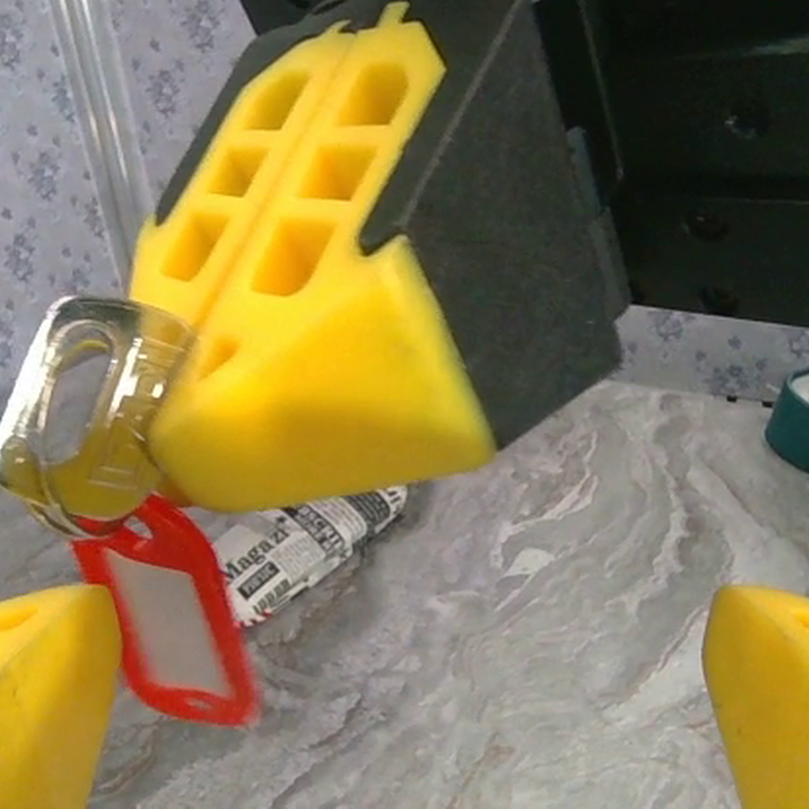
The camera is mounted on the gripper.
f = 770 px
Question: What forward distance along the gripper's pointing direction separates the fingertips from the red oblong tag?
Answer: approx. 0.2 inches

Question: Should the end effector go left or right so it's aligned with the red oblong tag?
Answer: left

